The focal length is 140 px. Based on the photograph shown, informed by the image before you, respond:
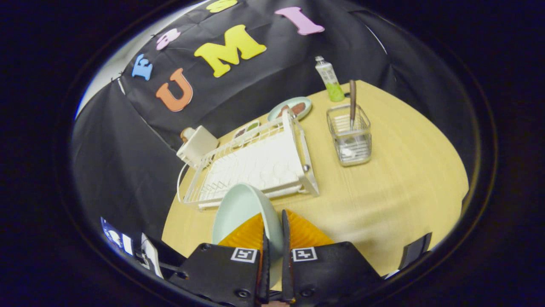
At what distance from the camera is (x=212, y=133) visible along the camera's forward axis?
0.889 m

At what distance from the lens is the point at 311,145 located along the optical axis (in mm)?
356

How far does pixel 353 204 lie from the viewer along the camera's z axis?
7.55 inches

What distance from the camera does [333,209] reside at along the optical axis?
205 mm

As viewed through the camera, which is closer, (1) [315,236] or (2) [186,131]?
(1) [315,236]

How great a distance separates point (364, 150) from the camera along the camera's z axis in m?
0.228

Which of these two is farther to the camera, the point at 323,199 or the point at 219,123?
the point at 219,123

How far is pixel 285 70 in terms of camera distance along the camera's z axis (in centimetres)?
59.5

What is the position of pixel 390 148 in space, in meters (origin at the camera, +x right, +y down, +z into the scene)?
(0.245, -0.021, 0.216)

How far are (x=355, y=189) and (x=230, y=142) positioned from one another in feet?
1.374

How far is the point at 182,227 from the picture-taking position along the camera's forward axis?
367 mm

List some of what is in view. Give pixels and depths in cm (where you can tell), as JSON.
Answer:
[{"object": "pale green plate", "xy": [238, 211]}, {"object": "white box", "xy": [196, 145], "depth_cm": 58.2}, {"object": "white wire dish rack", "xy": [255, 164]}, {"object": "spoon", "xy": [352, 104], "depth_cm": 22.1}, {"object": "tube", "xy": [328, 79], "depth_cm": 37.7}, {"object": "small tray", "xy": [247, 129]}]

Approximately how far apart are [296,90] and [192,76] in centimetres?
65.3

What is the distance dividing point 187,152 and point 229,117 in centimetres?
39.0

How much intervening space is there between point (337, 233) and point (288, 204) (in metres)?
0.123

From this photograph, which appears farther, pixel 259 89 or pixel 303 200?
pixel 259 89

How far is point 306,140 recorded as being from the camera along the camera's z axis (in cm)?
38.5

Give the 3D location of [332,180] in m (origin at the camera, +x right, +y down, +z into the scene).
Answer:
(0.110, 0.054, 0.251)
